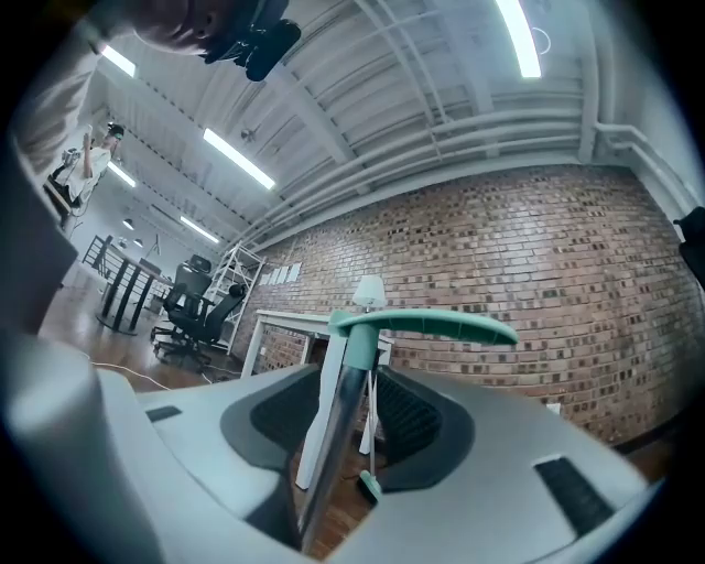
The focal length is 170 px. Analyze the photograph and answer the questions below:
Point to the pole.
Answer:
(336, 418)

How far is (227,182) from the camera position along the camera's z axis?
2504mm

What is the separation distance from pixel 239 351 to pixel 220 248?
4022 millimetres

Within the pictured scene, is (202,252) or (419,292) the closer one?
(419,292)

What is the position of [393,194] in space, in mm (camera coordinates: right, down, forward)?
(486, -1019, 1779)

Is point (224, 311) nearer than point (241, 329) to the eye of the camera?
Yes

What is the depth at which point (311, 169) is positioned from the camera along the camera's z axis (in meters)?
2.176

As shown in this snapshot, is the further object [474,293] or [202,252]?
[202,252]

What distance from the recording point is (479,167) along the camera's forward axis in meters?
1.254

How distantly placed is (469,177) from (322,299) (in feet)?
6.376

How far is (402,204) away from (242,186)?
2.980 m

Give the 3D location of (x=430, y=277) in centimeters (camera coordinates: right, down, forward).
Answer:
(56.5, -3.1, 113.5)

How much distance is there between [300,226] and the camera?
2825mm

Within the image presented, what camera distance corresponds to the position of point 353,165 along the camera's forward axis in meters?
1.667

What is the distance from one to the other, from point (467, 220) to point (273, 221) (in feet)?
9.922

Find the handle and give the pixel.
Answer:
[423,323]

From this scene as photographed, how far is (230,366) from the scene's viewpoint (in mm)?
1764

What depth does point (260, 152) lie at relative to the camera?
1.945 m

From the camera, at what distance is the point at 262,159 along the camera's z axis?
206.2 centimetres
